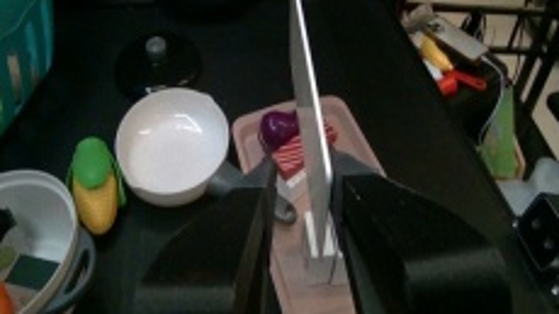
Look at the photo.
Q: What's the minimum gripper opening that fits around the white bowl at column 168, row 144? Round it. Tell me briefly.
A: About 0.11 m across.
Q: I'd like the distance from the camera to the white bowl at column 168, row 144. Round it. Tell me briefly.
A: Close to 0.42 m.
